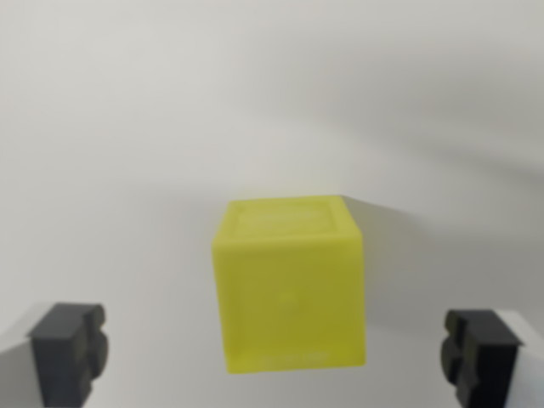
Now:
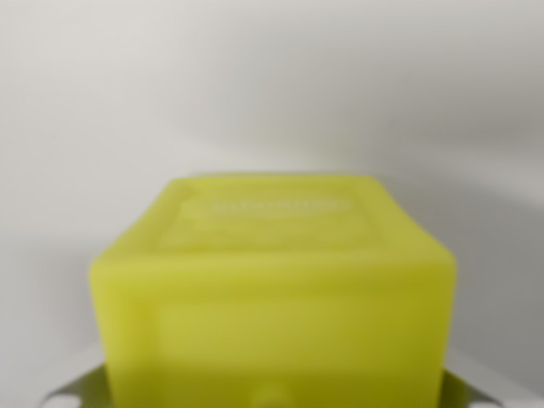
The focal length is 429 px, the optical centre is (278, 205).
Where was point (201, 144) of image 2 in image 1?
[240, 183]
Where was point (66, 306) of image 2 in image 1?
[159, 286]
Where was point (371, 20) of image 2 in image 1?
[336, 108]
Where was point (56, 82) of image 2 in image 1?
[155, 152]
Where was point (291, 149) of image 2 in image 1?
[293, 183]
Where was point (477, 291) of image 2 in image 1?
[415, 265]
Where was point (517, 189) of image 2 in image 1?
[433, 201]
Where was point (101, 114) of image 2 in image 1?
[181, 169]
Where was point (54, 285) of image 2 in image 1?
[152, 273]
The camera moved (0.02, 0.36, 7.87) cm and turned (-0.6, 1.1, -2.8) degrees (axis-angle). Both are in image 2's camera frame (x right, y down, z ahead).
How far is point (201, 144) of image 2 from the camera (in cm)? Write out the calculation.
In image 1: (240, 183)
Lens distortion: small
Corrected for the turn = (240, 183) rotated by (0.6, -1.1, 2.8) degrees = (233, 176)
Parallax in x = 233 − 201 = 32 px
Pixels from centre = 233 − 278 = -45 px
Depth = (focal length × move right − pixels from centre × move ahead) ÷ parallax = (429 × 0.02 − (-45) × 7.87) ÷ 32 = (8.58 − (-354.15)) ÷ 32 = 362.73 ÷ 32 = 11.3 cm
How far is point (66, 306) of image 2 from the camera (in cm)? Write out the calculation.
In image 1: (159, 286)
Lens distortion: small
Corrected for the turn = (159, 286) rotated by (0.6, -1.1, 2.8) degrees = (147, 276)
Parallax in x = 147 − 66 = 81 px
Pixels from centre = 147 − 278 = -131 px
Depth = (focal length × move right − pixels from centre × move ahead) ÷ parallax = (429 × 0.02 − (-131) × 7.87) ÷ 81 = (8.58 − (-1030.97)) ÷ 81 = 1039.55 ÷ 81 = 12.8 cm
